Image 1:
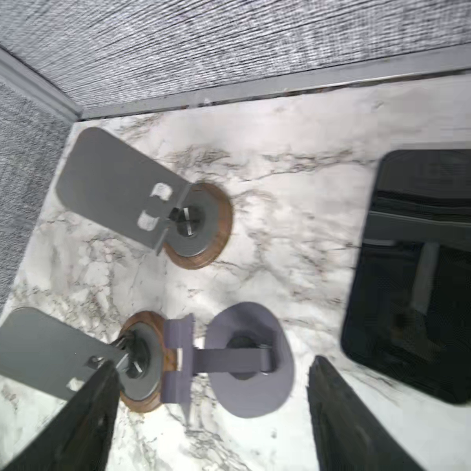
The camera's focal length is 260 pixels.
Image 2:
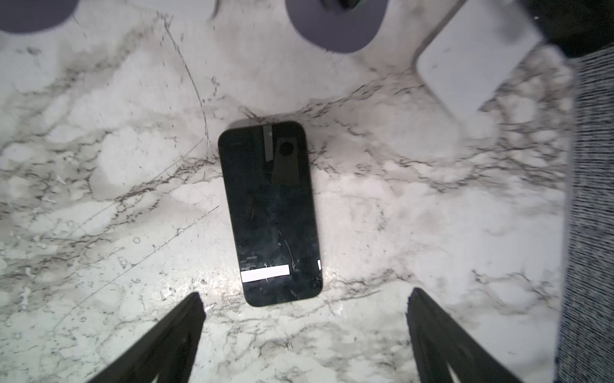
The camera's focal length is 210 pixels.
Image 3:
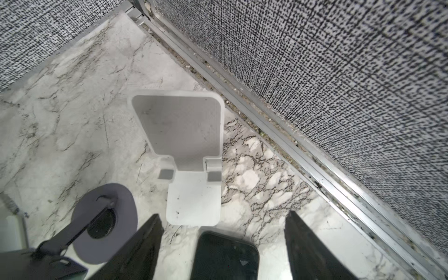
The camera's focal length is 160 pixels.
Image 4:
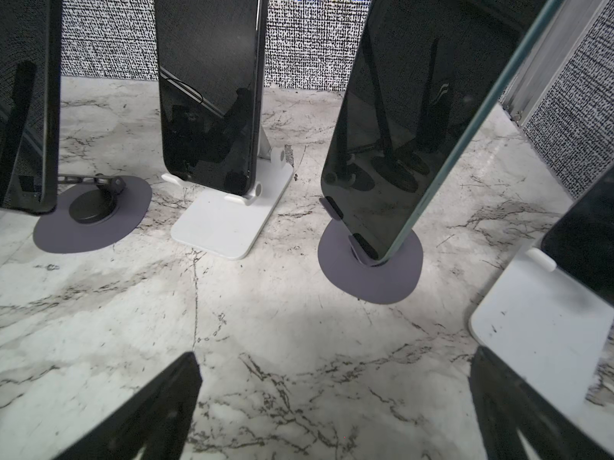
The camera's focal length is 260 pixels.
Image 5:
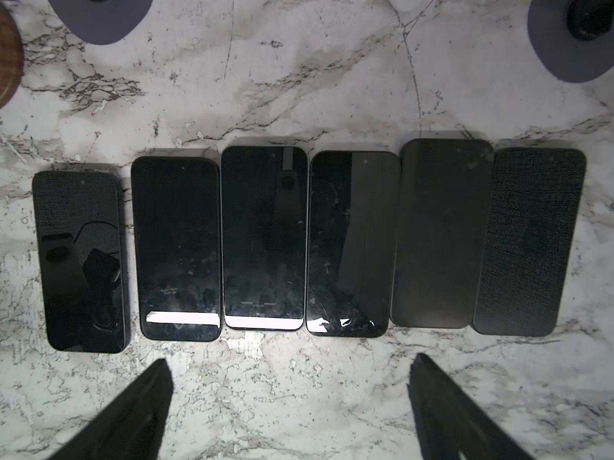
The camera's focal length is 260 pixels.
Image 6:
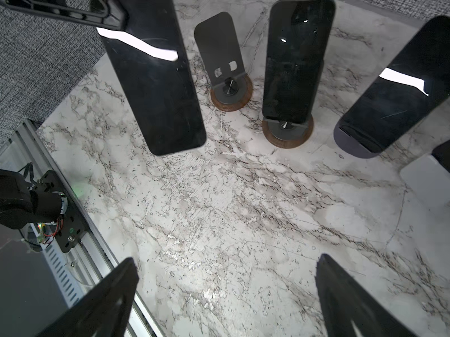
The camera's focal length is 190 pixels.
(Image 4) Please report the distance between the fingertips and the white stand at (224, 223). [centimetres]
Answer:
I estimate 14.9 centimeters.
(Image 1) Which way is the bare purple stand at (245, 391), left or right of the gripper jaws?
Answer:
Right, no doubt.
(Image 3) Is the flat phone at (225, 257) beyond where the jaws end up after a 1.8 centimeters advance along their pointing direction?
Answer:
yes
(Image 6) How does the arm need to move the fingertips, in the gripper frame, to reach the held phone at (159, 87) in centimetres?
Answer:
The move is 5.8 centimeters to the left, 6.4 centimeters up and 14.1 centimeters forward.
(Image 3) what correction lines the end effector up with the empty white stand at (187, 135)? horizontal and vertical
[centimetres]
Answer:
2.3 centimeters to the left and 2.9 centimeters up.
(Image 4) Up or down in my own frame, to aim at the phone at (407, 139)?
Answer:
Up in the wrist-cam view.
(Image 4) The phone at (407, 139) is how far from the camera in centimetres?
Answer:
Its depth is about 11.3 centimeters.
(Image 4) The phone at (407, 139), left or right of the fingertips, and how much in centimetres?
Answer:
Around 3.7 centimeters to the right.
